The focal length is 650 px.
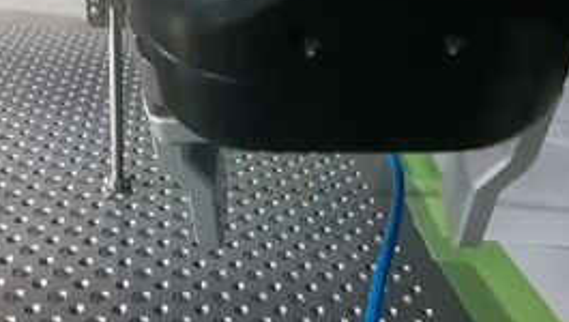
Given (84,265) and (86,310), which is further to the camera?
(84,265)

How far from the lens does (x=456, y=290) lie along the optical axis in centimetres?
36.6

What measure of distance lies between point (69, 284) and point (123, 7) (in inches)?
6.19

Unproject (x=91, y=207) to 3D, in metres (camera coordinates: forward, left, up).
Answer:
(0.398, 0.118, -0.028)

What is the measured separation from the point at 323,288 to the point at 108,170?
0.586ft

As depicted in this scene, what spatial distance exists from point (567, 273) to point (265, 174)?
0.687 ft

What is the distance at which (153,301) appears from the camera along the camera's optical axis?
323mm

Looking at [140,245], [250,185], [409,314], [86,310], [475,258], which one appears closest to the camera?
[86,310]

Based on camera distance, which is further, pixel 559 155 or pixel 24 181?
pixel 559 155

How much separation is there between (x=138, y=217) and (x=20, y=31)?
0.39 m

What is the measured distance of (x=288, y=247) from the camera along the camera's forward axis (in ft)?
1.26

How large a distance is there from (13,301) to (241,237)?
0.13 metres

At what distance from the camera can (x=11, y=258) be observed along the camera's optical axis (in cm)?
34.3

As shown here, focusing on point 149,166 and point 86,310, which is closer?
point 86,310

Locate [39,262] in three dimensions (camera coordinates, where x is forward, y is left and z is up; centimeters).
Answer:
(34.4, 13.0, -5.4)

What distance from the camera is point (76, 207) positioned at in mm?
395

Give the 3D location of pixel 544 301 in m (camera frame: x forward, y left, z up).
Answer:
(0.369, -0.149, -0.081)

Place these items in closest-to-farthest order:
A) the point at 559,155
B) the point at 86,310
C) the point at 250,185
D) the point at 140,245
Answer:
1. the point at 86,310
2. the point at 140,245
3. the point at 250,185
4. the point at 559,155

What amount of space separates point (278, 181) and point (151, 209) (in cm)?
9.7

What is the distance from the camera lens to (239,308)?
329 millimetres

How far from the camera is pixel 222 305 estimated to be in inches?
12.89

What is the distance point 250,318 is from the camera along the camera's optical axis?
321 millimetres

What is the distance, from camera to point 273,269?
362 millimetres
